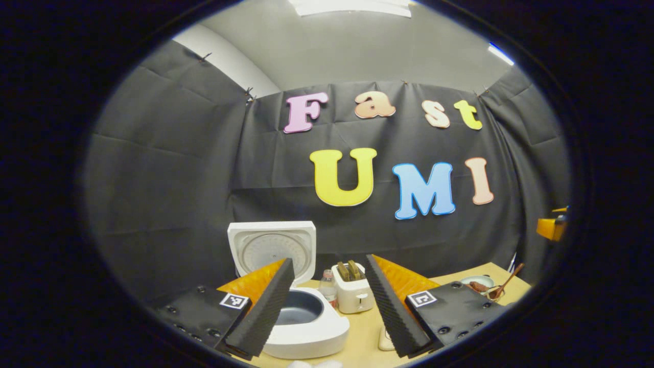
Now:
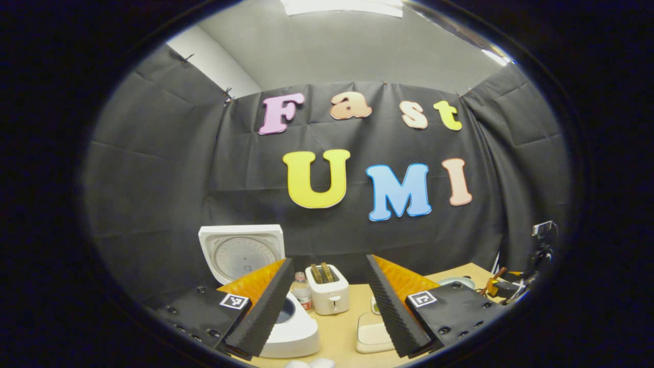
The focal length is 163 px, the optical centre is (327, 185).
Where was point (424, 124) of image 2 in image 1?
[446, 124]
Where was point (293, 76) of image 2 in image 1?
[311, 76]
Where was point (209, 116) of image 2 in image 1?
[231, 115]
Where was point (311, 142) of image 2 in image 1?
[337, 140]
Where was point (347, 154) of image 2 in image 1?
[374, 153]
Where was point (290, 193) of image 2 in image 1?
[318, 191]
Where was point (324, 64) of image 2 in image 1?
[342, 64]
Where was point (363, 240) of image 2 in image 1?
[388, 238]
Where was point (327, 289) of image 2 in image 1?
[355, 286]
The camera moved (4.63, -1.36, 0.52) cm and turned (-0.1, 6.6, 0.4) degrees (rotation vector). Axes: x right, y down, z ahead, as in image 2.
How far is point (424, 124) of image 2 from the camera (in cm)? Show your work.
In image 1: (446, 124)
Lens distortion: too large to triangulate
Depth ≈ 86.2 cm
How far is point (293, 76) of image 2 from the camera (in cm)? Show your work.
In image 1: (311, 76)
Lens distortion: too large to triangulate
Depth ≈ 206.0 cm
